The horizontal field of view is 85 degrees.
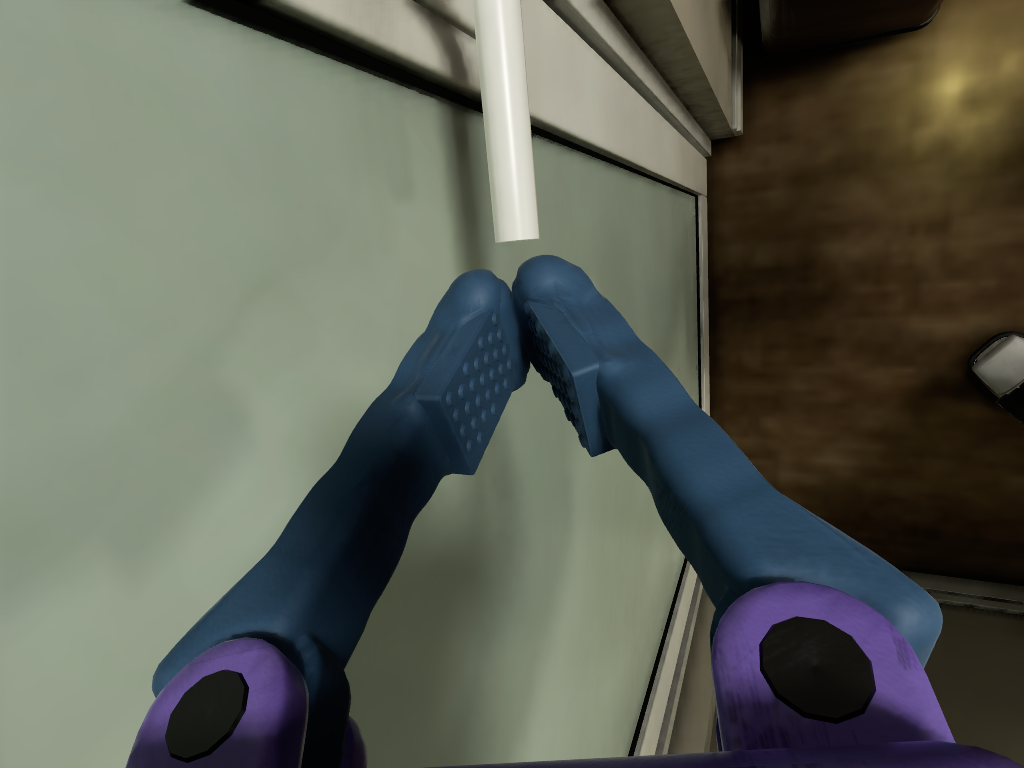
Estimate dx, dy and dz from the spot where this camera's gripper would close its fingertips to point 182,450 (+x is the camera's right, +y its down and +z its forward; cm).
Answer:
(-9.4, 3.6, 2.0)

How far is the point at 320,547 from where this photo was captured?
0.081m

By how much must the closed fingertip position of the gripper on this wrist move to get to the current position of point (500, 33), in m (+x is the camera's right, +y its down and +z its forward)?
(-0.006, -0.093, 0.041)

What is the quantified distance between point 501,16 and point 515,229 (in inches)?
2.54

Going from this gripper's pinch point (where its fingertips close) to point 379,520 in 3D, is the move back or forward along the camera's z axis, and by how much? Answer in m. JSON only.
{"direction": "back", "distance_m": 0.044}

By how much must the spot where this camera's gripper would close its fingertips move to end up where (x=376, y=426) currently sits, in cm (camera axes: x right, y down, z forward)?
(-2.6, 2.5, -3.6)

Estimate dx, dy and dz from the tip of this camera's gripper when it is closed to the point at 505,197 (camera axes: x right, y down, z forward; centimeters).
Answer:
(-0.5, -4.5, 5.3)

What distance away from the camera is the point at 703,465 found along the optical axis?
2.95 inches

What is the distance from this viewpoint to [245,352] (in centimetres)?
17.3

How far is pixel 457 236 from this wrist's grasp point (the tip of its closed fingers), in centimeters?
16.5

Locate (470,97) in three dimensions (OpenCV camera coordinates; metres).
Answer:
(-0.021, -0.148, 0.288)

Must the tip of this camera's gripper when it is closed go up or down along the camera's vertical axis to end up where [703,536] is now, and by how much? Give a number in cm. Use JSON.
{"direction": "down", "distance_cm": 3.6}

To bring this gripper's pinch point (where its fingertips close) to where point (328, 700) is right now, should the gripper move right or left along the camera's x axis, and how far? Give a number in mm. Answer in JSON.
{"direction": "left", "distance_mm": 26}

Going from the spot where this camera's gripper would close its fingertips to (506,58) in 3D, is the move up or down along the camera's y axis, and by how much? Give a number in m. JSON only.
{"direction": "up", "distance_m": 0.086}

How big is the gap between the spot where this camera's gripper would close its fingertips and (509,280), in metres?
0.212

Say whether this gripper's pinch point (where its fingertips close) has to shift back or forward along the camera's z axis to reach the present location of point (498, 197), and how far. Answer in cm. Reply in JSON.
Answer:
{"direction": "forward", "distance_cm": 5.4}

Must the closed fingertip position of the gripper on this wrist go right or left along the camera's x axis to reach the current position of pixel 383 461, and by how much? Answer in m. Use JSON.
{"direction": "left", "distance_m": 0.024}

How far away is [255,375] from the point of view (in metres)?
0.176
